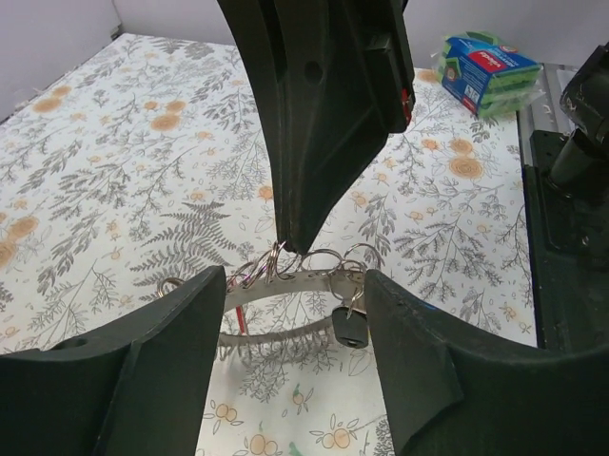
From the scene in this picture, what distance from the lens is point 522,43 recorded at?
1.901 ft

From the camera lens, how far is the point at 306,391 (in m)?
0.289

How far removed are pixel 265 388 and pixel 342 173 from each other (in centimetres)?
19.1

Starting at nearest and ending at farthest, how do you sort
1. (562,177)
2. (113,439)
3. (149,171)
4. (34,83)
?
(113,439), (562,177), (149,171), (34,83)

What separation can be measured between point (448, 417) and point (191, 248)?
0.341 metres

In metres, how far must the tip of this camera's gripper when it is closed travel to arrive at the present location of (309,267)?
0.215

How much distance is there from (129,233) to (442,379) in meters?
0.386

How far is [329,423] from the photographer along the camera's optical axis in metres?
0.274

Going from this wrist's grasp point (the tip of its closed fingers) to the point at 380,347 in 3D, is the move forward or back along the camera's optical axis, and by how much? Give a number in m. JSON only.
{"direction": "back", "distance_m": 0.026}

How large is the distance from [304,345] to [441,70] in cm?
46.7

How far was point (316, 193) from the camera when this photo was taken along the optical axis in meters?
0.176

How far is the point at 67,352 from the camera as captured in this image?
0.063 meters

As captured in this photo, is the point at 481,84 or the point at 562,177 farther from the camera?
the point at 481,84

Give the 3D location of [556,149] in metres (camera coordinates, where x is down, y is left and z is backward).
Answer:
(-0.101, -0.321, -0.456)

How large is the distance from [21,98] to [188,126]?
0.304m

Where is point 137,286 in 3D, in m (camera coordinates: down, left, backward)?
(0.052, 0.152, -0.354)

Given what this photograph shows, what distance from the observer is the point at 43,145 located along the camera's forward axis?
498 millimetres

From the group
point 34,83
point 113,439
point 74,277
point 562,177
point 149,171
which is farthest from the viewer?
point 34,83

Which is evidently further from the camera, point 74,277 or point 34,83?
point 34,83

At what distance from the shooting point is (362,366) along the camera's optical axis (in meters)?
0.300

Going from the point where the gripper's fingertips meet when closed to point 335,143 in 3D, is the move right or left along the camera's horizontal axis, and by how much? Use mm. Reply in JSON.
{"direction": "right", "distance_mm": 19}

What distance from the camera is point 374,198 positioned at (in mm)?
419

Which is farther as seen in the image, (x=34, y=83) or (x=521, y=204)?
(x=34, y=83)

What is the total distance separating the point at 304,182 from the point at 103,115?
0.495 metres

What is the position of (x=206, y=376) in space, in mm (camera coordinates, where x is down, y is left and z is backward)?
(48, 30, -123)

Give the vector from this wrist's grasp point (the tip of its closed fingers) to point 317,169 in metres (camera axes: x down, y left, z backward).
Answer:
(-0.046, -0.011, -0.022)

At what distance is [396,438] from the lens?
10.4 cm
